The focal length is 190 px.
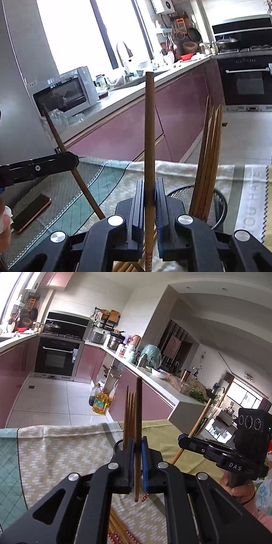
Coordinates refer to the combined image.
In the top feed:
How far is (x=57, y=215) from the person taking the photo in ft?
1.34

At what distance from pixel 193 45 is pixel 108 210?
2.69 meters

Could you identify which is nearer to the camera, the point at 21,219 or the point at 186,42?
the point at 21,219

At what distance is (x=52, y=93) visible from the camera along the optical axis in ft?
2.91

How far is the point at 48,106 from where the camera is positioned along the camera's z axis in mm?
889

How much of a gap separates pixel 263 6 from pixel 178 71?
1.82m

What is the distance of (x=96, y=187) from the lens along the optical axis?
47.0cm

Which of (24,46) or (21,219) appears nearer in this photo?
(21,219)

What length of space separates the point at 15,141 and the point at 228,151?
162.1cm

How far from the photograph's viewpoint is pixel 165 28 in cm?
217.3

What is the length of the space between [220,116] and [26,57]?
1.36 metres

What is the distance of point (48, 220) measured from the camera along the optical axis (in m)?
0.40

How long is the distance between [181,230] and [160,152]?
1242 mm

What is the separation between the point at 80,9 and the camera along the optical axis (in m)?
1.47

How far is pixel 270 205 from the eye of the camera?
0.23 m

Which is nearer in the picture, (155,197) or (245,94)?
(155,197)

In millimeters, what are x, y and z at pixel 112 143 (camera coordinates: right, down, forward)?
(-124, 42, 978)

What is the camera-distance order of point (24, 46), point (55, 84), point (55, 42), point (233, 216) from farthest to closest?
point (55, 42), point (24, 46), point (55, 84), point (233, 216)

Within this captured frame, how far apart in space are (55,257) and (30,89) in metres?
0.96

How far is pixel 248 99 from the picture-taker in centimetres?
200.0

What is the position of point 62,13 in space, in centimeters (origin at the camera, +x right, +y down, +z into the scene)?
(-69.1, -112.7, 132.8)

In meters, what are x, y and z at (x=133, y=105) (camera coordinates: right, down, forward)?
(-0.018, -0.183, 1.088)

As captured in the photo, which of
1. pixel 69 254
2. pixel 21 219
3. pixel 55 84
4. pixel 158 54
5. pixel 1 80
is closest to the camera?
pixel 69 254
